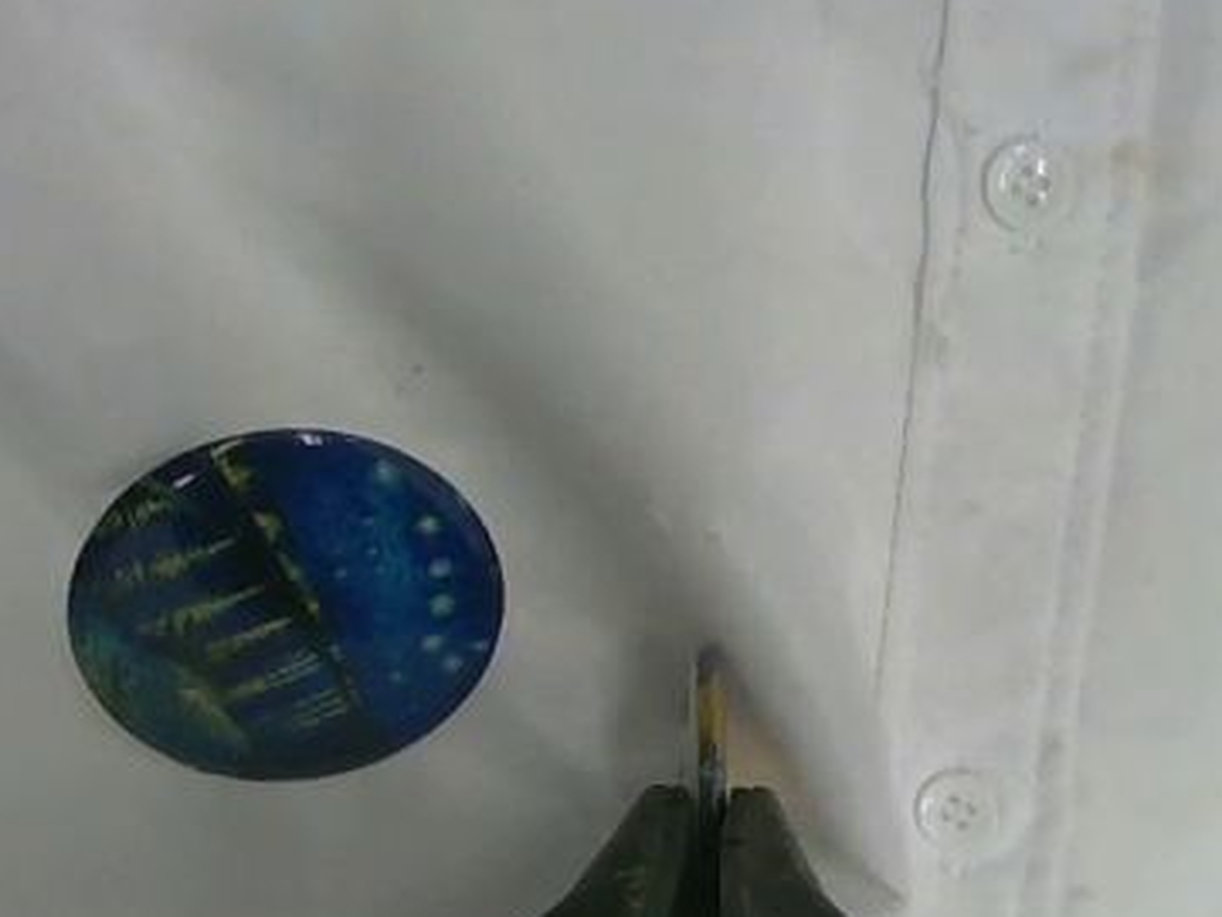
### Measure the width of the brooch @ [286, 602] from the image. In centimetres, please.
4.8cm.

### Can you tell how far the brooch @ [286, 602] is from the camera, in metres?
0.149m.

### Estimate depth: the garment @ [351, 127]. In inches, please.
5.5in.

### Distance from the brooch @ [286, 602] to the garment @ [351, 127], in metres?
0.052m.

